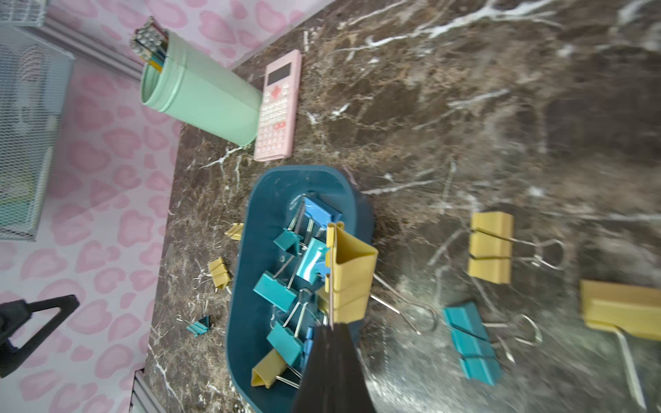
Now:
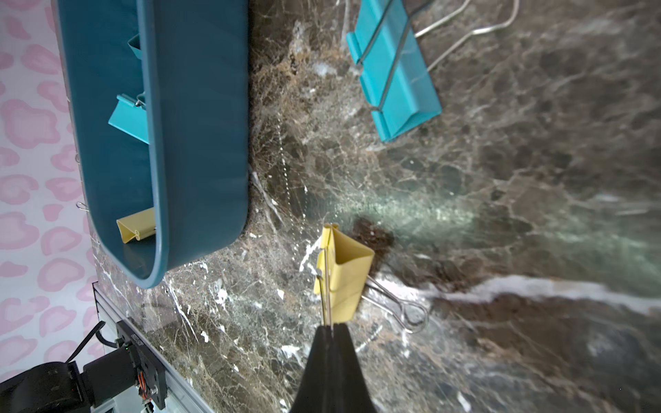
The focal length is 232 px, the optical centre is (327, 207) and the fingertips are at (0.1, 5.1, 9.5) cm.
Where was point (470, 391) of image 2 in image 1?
out of view
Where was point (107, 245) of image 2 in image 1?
[239, 384]
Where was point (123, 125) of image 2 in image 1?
[263, 292]
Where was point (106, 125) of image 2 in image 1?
[250, 291]
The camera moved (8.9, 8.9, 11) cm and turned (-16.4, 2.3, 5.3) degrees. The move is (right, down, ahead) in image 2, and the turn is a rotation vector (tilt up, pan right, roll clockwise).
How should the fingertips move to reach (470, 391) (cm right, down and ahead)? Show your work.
Match in image 1: out of view, so can't triangulate
Depth ≈ 10.6 cm
Right of the camera ≈ 6.5 cm
Down from the camera ≈ 7.9 cm
Offset = (right, down, depth) - fingertips = (6.5, 7.9, 10.6) - (0.1, 5.1, 9.5) = (6.4, 2.8, 1.1) cm
Would the fingertips close on that exact spot? no
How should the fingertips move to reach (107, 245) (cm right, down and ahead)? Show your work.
Match in image 1: (239, 384)
Lens distortion: small
With the camera's turn undone = (239, 384) rotated by (16.4, -2.3, -5.3) degrees = (254, 304)
Parallax in x = 254 - 107 = 147 px
Pixels from centre = 254 - 327 = -73 px
Depth = (focal length · move right - pixels from centre · move ahead) / parallax = (232 · 8.9 - (-73) · 11) / 147 = (2064.8 - (-803)) / 147 = 2867.8 / 147 = 19.5 cm
Right of the camera ≈ -18.5 cm
Down from the camera ≈ 3.0 cm
Offset = (right, down, depth) - fingertips = (-18.5, 3.0, 19.5) - (0.1, 5.1, 9.5) = (-18.6, -2.1, 10.0) cm
Would the fingertips close on that exact spot? no
